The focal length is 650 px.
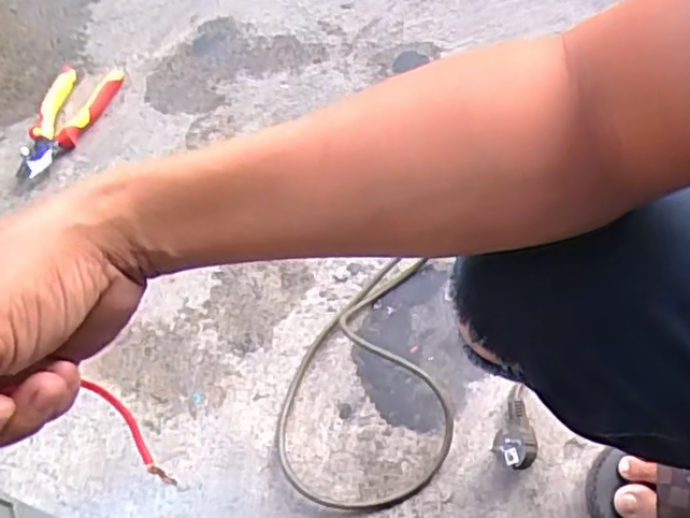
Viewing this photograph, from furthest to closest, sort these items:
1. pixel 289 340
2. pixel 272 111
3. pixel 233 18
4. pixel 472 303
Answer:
pixel 233 18, pixel 272 111, pixel 289 340, pixel 472 303

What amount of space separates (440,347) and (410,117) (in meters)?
0.42

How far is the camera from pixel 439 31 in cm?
94.4

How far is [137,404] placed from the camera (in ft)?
2.28

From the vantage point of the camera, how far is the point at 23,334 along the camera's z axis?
267mm

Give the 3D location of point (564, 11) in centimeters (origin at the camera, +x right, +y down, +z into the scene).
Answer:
(33.6, -37.8, 94.4)

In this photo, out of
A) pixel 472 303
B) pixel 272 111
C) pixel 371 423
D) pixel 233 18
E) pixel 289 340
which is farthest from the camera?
pixel 233 18

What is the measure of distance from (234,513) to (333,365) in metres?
0.16

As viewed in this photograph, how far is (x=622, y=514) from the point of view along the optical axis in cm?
53.2

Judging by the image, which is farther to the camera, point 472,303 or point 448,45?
point 448,45

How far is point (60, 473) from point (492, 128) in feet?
1.92

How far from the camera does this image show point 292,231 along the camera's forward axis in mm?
297

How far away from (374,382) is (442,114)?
1.426ft

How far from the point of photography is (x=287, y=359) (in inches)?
27.24

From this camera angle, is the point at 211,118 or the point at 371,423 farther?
the point at 211,118

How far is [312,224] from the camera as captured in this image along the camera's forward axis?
0.29m

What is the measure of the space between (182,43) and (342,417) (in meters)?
0.65

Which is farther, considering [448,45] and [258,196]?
[448,45]

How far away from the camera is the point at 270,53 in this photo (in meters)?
0.97

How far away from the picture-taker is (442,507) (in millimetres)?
583

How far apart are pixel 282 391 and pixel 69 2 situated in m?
0.81

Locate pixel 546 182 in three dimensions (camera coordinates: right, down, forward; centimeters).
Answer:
(8.6, -3.3, 26.6)

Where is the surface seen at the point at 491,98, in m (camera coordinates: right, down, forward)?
(0.062, -0.068, 0.265)
